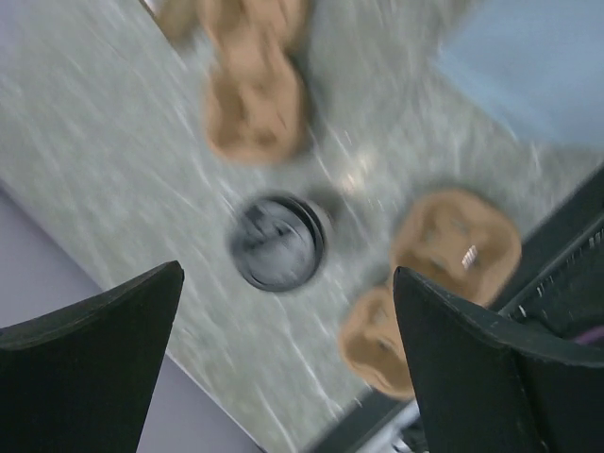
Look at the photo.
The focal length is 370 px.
need width of the black lid seen at (x=277, y=241)
A rough figure will do. Reply in plain English.
82 mm wide.
Tell me how far into the scene the black lid seen at (x=277, y=241) sits, measured from the camera. A rough figure will do. Reply in plain English.
It's about 313 mm away.
What distance separates the brown pulp cup carrier seen at (x=255, y=118) from the camera? A rough figure will do. Reply in plain English.
Estimated at 405 mm.
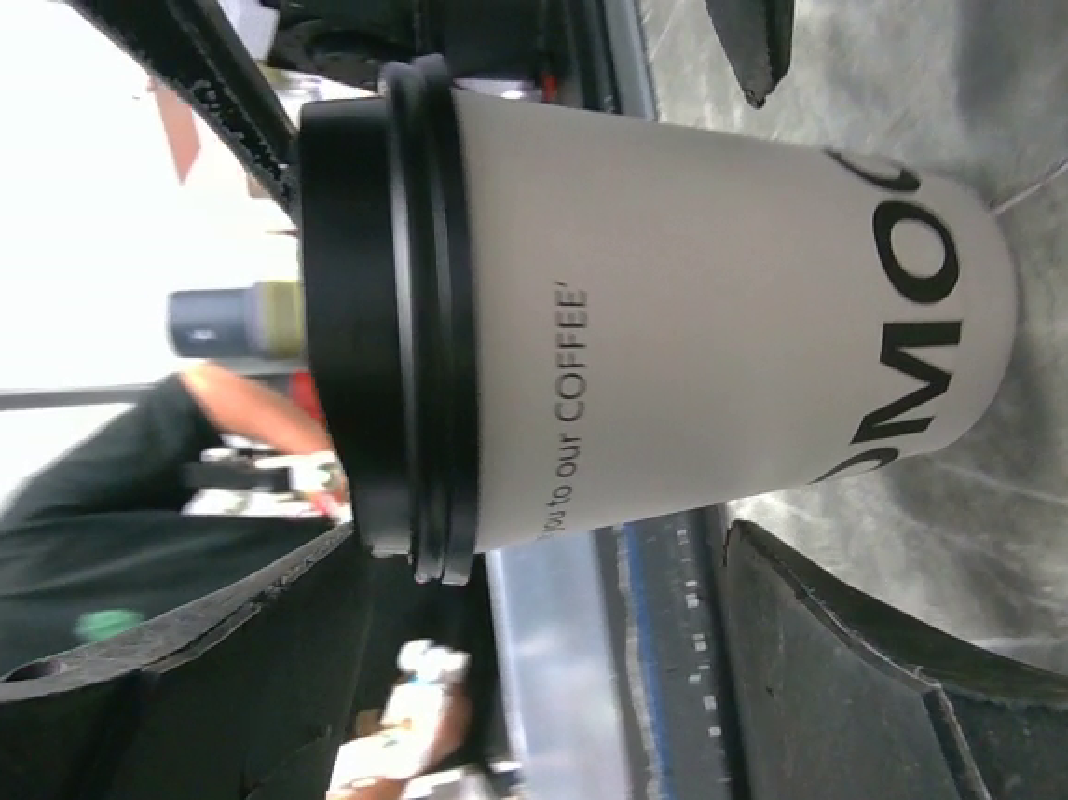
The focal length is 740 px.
Tell me how far into the scene the black lid seen at (x=384, y=213) sits, measured from the camera. A rough figure will do. Reply in plain English.
It's about 100 mm away.
What distance separates the cup seen at (x=629, y=317) from the camera? A rough figure will do. Reply in plain English.
Estimated at 107 mm.
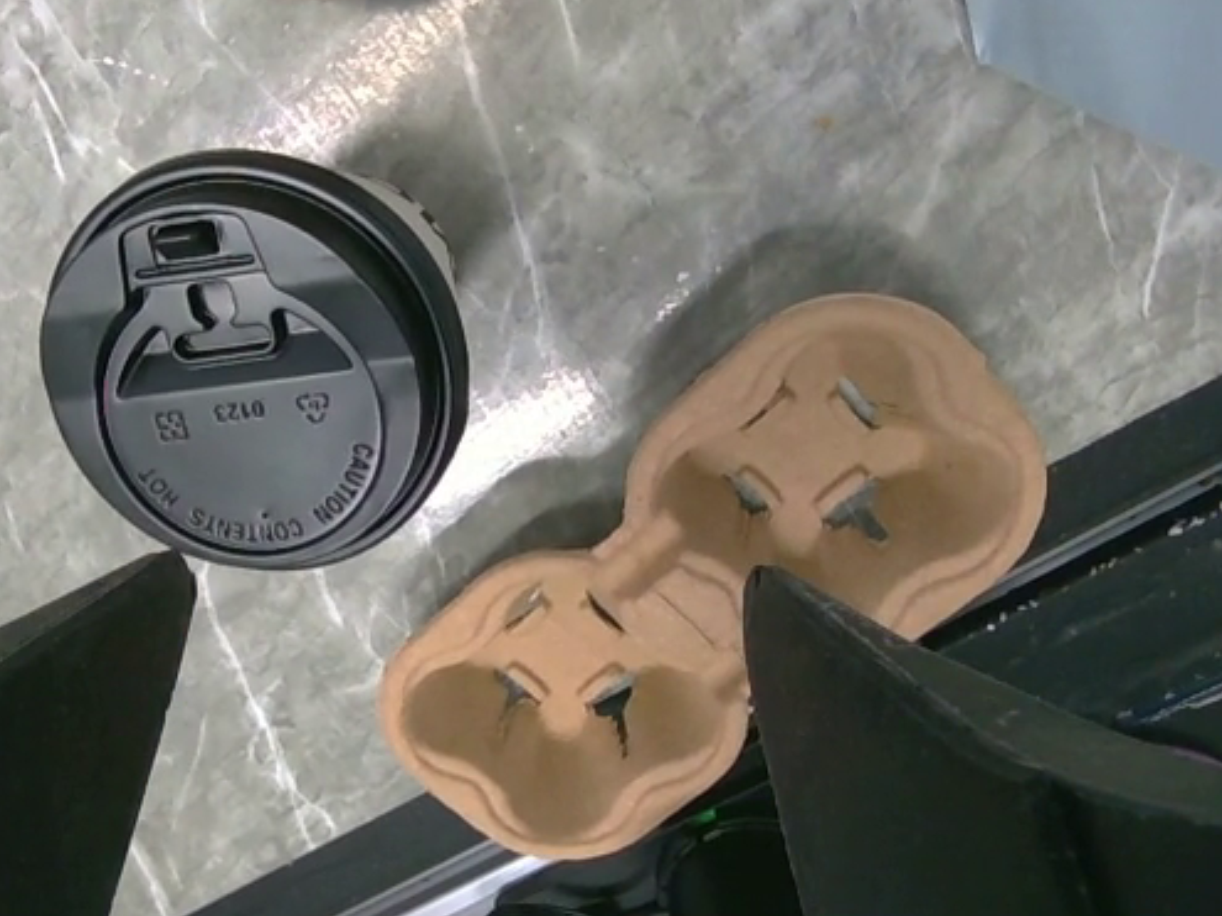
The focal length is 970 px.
Tell me how far into the scene the brown pulp cup carrier seen at (x=852, y=453) sits, measured from the camera. A rough figure will do. Reply in plain English.
It's about 312 mm away.
What distance separates the black lid from the camera? A rough figure will do. Reply in plain English.
Estimated at 191 mm.
